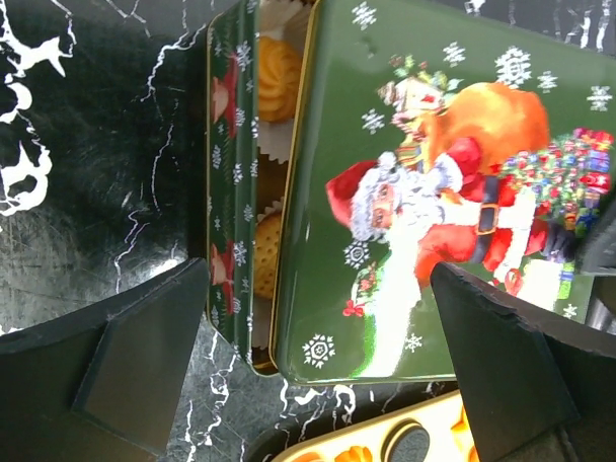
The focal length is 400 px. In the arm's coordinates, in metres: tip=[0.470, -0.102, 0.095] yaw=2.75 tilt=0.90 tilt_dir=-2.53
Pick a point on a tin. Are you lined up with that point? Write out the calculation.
Tin: at (453, 137)
Where the gripper would land if it went straight down: (312, 270)
Offset right in the picture ≈ 0.058 m
Offset up in the picture ≈ 0.053 m
Picture right, in the arm's axes = (cos(yaw), sin(yaw)) = (cos(2.75), sin(2.75)) = (-0.924, 0.382)
Picture up, in the arm's axes = (-sin(yaw), cos(yaw)) = (-0.382, -0.924)
Move = offset right × picture right + offset up × picture up = 0.058 × (-0.924, 0.382) + 0.053 × (-0.382, -0.924) = (-0.074, -0.027) m
Goal = tip + move = (0.470, -0.102) + (-0.074, -0.027) = (0.396, -0.129) m
Distance to move = √((-0.074)² + (-0.027)²) = 0.079 m
Lined up (within 0.02 m)? 0.079 ≥ 0.02, so no
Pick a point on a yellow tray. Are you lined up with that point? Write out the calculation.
Yellow tray: at (370, 441)
Where the gripper would land if it went straight down: (312, 270)
Offset right in the picture ≈ 0.104 m
Offset up in the picture ≈ -0.168 m
Picture right, in the arm's axes = (cos(yaw), sin(yaw)) = (cos(2.75), sin(2.75)) = (-0.924, 0.382)
Picture up, in the arm's axes = (-sin(yaw), cos(yaw)) = (-0.382, -0.924)
Move = offset right × picture right + offset up × picture up = 0.104 × (-0.924, 0.382) + (-0.168) × (-0.382, -0.924) = (-0.032, 0.195) m
Goal = tip + move = (0.470, -0.102) + (-0.032, 0.195) = (0.438, 0.093) m
Distance to move = √((-0.032)² + 0.195²) = 0.198 m
Lined up (within 0.02 m)? 0.198 ≥ 0.02, so no
